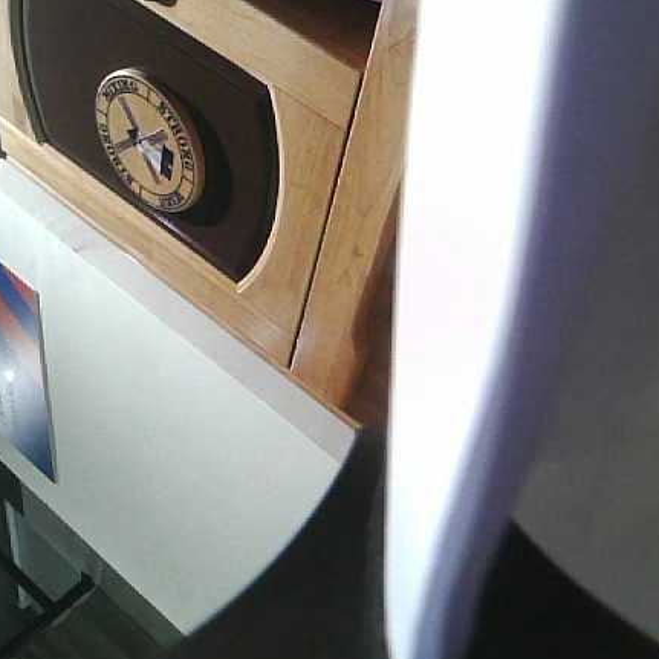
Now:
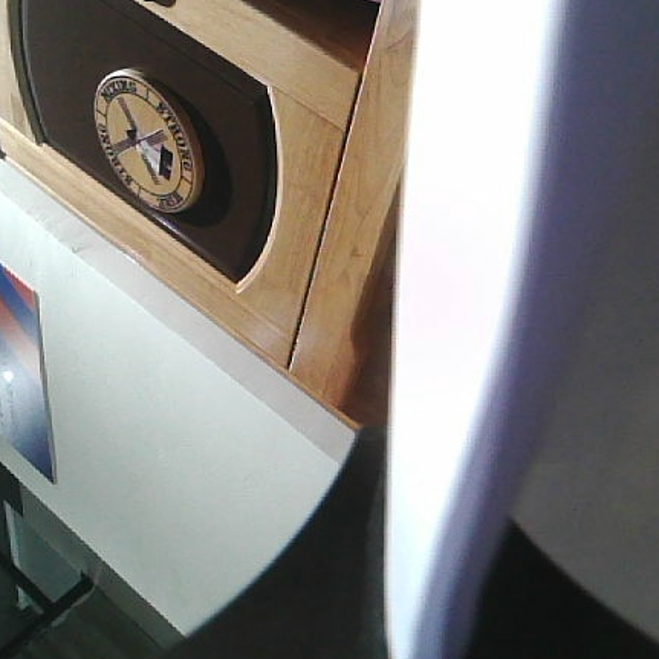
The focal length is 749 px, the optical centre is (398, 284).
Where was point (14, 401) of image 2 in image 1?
[15, 400]
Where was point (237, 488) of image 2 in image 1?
[238, 487]
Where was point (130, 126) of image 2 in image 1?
[131, 125]
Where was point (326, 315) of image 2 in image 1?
[327, 315]
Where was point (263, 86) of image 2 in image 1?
[265, 86]
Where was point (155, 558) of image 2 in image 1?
[156, 557]
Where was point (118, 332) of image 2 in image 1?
[119, 331]
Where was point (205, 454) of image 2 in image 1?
[206, 454]
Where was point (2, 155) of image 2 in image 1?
[3, 154]
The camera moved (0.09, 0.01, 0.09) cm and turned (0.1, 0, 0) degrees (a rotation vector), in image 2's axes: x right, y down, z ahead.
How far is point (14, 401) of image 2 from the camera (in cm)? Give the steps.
Same point in image 1: (15, 400)
Lens distortion: small
Corrected for the turn = (15, 400) rotated by (-0.1, 0, 0) degrees = (15, 401)
Disparity in x = 15 - 14 = 1 px, too small to triangulate
Estimated depth ≈ 153.1 cm
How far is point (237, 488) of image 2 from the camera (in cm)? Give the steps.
Same point in image 1: (238, 487)
Lens distortion: small
Corrected for the turn = (238, 487) rotated by (-0.1, 0, 0) degrees = (238, 488)
Disparity in x = 238 - 237 = 1 px, too small to triangulate
Estimated depth ≈ 115.3 cm
